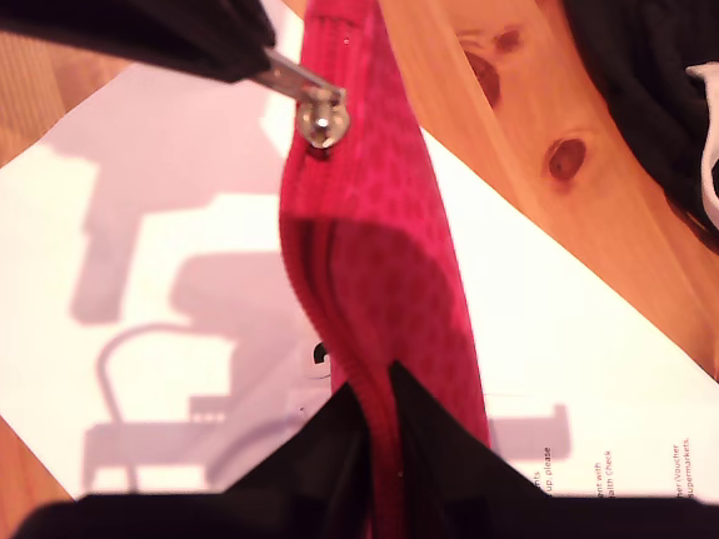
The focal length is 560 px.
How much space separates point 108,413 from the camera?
0.226 m

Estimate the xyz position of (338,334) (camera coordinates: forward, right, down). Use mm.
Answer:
(105, -4, 12)

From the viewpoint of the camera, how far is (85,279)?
0.240 metres

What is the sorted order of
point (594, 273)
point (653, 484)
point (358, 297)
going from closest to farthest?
1. point (358, 297)
2. point (653, 484)
3. point (594, 273)

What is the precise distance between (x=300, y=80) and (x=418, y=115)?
17.5 cm

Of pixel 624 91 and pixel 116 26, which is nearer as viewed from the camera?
pixel 116 26

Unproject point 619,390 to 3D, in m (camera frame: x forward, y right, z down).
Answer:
(0.235, 0.108, 0.050)

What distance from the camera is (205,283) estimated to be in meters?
0.241

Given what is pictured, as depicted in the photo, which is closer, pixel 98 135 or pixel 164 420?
pixel 164 420

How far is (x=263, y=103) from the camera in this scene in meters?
0.265

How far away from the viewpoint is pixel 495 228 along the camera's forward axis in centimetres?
25.3

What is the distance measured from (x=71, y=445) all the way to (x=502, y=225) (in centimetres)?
19.8

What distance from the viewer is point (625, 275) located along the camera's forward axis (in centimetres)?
24.9

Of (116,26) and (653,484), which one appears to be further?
(653,484)

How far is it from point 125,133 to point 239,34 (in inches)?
7.63

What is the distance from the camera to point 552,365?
237mm

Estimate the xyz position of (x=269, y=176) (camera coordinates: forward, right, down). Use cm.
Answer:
(25.5, -4.0, -4.2)

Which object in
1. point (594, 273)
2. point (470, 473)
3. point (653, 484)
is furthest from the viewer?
point (594, 273)

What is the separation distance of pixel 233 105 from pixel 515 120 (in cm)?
13.3

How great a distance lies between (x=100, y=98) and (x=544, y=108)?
0.682ft

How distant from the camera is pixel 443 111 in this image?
268 mm

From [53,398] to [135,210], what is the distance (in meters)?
0.082

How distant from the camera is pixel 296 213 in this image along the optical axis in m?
0.104
